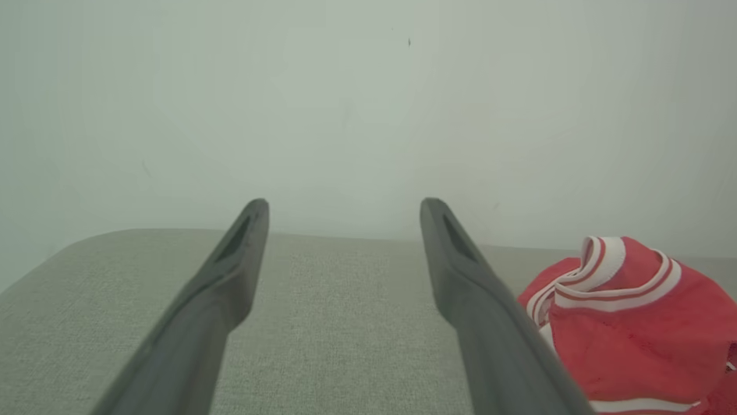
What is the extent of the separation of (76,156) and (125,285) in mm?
367

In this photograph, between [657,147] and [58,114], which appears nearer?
[58,114]

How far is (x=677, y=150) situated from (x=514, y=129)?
28.5cm

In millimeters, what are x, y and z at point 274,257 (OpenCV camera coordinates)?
(-104, 56, 411)

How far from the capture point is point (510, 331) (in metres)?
0.071

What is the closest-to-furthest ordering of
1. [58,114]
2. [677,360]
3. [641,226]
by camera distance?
[677,360], [58,114], [641,226]

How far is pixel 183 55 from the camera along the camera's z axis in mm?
533

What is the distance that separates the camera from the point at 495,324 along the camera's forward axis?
7.4cm

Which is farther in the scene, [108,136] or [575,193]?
[575,193]

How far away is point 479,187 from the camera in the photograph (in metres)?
0.642

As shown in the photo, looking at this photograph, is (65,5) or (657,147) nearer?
(65,5)

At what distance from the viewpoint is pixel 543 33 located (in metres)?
0.564

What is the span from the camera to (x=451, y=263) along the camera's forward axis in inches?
3.46

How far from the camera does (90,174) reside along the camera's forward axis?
23.03 inches

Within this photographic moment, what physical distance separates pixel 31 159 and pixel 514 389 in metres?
0.780

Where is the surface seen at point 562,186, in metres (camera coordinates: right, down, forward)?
(0.326, -0.036, 0.651)

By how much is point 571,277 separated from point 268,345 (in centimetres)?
22.4

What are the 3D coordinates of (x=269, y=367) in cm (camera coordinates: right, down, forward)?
(-7.2, 11.7, 27.0)

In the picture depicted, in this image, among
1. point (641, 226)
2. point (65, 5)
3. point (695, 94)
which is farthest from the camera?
point (641, 226)

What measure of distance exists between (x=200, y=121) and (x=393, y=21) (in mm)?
329

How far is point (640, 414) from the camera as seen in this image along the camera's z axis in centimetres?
23.6

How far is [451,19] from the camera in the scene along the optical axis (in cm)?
54.8

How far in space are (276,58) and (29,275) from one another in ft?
1.355
